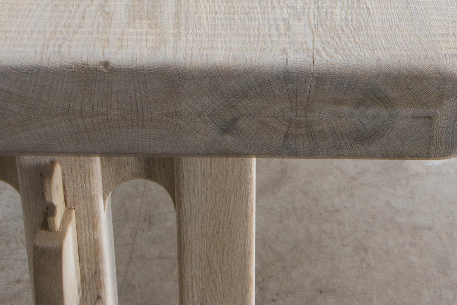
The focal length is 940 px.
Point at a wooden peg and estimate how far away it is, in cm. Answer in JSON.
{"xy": [54, 196], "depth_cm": 121.4}
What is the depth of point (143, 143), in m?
0.917
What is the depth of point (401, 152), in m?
0.926
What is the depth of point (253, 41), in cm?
90.4
